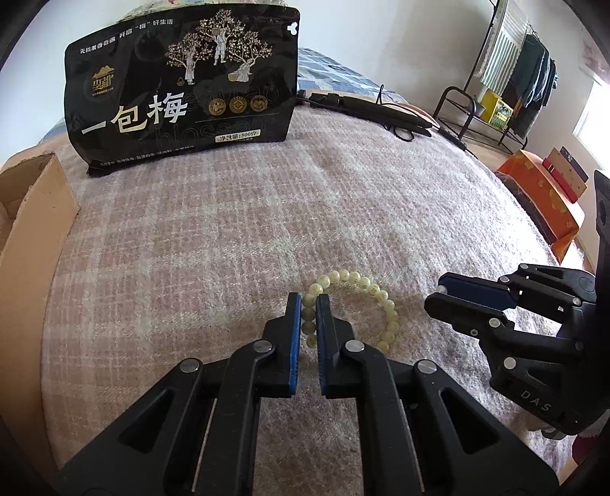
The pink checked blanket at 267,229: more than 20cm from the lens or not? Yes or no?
no
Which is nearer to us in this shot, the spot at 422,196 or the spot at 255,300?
The spot at 255,300 sits closer.
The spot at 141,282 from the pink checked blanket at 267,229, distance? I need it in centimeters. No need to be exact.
Somewhere around 9cm.
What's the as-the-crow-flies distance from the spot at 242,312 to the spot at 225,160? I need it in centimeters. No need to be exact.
Looks like 14cm.
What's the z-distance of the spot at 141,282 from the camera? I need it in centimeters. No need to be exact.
Looks like 12cm.
